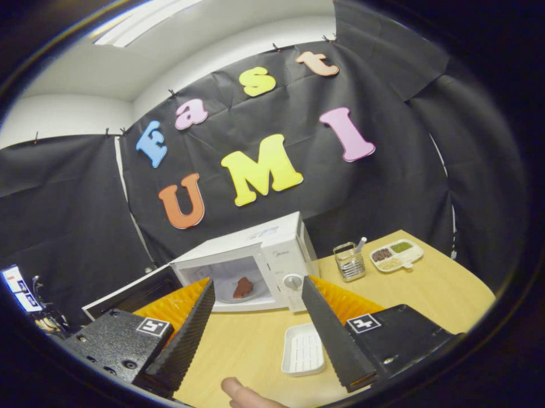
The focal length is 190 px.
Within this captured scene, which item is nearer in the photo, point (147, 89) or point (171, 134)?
point (171, 134)

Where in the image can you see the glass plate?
[258, 290]

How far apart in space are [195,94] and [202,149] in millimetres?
501

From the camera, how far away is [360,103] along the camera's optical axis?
68.7 centimetres

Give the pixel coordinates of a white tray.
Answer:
(303, 350)

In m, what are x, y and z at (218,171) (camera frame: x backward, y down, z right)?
(-0.921, -0.194, -0.283)

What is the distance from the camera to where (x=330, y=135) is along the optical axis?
2.509ft

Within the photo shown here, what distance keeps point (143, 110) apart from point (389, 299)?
2.398 metres

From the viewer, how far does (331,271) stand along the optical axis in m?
0.578

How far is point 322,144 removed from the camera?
2.558 ft

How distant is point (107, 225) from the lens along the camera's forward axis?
2.652 ft

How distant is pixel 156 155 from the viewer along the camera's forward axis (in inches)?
36.75

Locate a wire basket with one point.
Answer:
[349,262]

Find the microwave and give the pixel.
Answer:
(247, 263)

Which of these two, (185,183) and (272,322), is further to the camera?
(185,183)

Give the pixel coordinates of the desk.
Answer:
[429, 283]

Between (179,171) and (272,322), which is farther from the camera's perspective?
(179,171)

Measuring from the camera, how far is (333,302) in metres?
0.099

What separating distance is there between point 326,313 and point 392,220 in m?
0.805

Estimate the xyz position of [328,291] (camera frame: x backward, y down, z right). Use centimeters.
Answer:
(-11.5, 7.2, 4.3)

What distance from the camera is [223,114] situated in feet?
2.949

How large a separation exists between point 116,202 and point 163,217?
0.392m
